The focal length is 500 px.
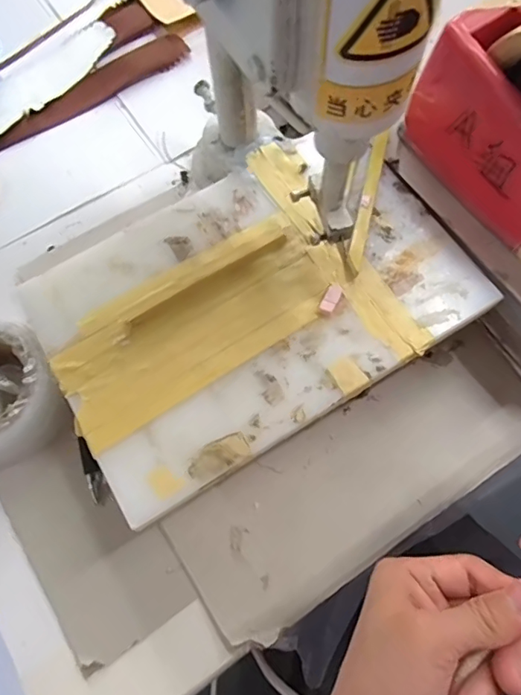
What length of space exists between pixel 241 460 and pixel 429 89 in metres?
0.290

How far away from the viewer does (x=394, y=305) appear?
35.8 centimetres

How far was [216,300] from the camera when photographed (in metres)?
0.362

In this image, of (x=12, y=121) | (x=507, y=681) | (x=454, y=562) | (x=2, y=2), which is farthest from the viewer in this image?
(x=2, y=2)

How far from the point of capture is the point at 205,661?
0.339m

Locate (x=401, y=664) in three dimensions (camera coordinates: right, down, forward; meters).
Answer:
(0.067, 0.149, 0.236)

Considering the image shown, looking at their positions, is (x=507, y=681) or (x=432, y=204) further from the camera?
(x=432, y=204)

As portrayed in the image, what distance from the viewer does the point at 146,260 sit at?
1.235 ft

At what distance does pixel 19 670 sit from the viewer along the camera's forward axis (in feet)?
1.112

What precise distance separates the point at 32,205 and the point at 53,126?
0.297 ft

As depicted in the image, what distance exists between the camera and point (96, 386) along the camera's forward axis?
1.130 ft

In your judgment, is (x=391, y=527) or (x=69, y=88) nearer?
(x=391, y=527)

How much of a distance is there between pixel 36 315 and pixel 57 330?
22mm

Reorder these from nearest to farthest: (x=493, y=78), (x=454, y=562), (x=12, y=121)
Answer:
(x=454, y=562), (x=493, y=78), (x=12, y=121)

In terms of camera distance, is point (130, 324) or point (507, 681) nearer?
point (507, 681)

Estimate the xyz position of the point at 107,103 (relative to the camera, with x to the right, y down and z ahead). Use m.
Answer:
(-0.153, -0.243, 0.499)

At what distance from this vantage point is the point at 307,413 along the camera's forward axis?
0.335 m

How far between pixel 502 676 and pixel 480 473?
0.161 metres

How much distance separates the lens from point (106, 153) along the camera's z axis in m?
0.485

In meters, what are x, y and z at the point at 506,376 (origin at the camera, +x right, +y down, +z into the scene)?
(0.197, 0.023, 0.401)

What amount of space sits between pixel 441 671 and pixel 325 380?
6.78 inches

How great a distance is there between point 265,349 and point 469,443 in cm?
17.6

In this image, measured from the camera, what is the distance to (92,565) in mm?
360
